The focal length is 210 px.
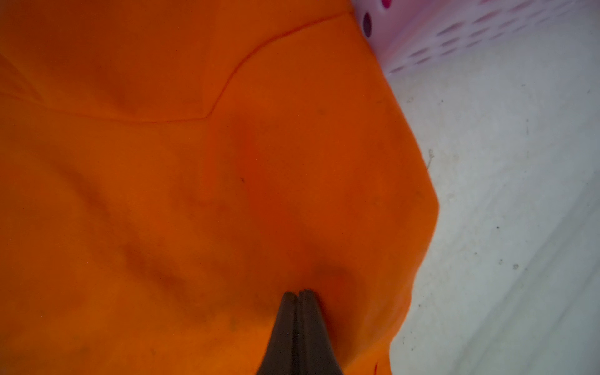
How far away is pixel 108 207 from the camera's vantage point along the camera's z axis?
0.311ft

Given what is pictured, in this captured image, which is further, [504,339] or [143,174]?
[504,339]

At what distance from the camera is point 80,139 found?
91 mm

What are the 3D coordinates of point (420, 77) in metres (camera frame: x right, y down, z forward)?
(0.076, -0.061, 0.129)

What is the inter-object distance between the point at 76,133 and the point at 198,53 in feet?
0.203

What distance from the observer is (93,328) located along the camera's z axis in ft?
0.317

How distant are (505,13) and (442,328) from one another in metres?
0.155

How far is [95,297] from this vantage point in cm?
9.5

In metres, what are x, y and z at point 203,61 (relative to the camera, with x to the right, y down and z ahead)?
(-0.041, -0.051, 0.093)

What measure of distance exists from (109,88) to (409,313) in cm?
19.2

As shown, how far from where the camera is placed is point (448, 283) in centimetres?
13.3

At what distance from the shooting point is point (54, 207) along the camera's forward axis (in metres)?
0.090

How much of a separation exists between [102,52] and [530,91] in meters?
0.244

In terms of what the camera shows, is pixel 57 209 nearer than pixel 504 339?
Yes

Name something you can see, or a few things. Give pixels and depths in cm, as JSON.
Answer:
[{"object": "basket wall", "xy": [454, 36], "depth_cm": 8.2}, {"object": "orange cloth", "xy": [195, 195], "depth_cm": 10.1}]

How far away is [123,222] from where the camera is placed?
0.316ft

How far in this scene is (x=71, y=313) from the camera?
94 mm
